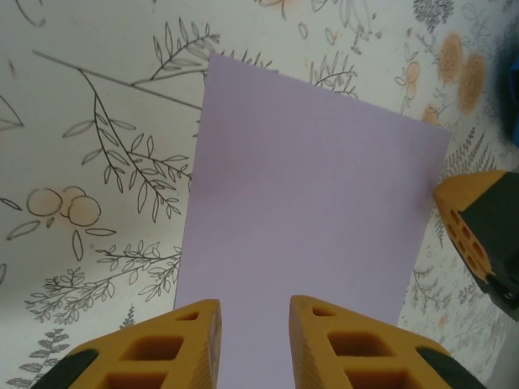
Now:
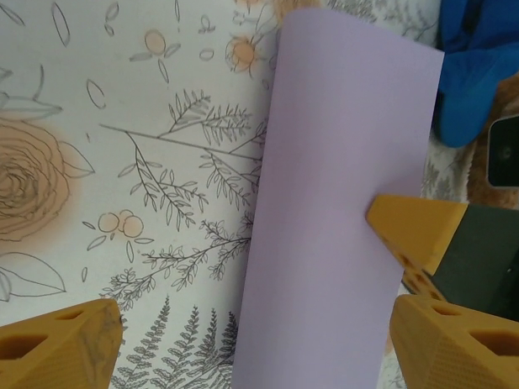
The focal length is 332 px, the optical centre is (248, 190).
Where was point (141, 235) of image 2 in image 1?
[97, 224]
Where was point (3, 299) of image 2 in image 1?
out of view
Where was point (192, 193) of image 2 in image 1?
[179, 172]
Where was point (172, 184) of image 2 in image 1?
[149, 156]
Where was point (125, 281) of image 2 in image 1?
[68, 285]
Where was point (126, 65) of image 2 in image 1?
out of view
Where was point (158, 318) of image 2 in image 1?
hidden
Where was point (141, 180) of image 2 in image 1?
[102, 145]
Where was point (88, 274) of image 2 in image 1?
[8, 273]
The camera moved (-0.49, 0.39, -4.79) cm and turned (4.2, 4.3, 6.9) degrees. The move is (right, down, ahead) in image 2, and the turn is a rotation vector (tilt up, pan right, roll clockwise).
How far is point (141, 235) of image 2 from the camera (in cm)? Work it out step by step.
Same point in image 1: (97, 224)
Lens distortion: small
With the camera's turn undone = (97, 224) rotated by (-4.2, -4.3, -6.9) degrees = (71, 271)
Disparity in x = 71 - 141 = -70 px
Pixels from centre = 71 - 248 = -177 px
Depth = (focal length * move right - pixels from centre * move ahead) / disparity = (332 * (-0.49) - (-177) * (-4.79)) / (-70) = (-162.68 - 847.83) / (-70) = -1010.51 / (-70) = 14.4 cm
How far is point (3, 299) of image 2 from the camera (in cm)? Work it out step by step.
Same point in image 1: out of view, so can't triangulate
Depth by eye ~ 11.2 cm
